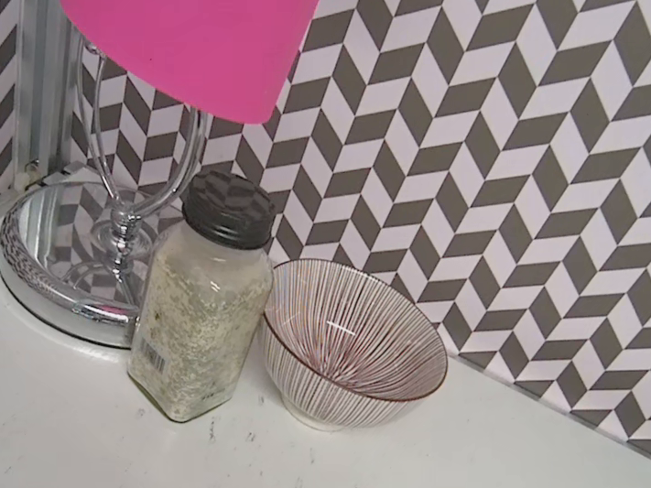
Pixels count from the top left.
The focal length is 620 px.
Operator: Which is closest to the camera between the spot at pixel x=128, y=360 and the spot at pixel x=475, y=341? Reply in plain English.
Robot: The spot at pixel x=128, y=360, it seems.
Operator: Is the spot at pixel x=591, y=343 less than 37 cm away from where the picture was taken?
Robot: No.
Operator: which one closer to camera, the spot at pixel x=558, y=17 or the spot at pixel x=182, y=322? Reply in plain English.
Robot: The spot at pixel x=182, y=322.
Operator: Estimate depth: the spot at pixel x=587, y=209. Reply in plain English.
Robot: 46.2 cm.
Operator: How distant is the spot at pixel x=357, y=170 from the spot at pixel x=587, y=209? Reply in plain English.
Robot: Estimated: 15.4 cm.
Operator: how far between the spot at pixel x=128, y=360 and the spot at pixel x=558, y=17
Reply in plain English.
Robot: They're about 31.6 cm apart.
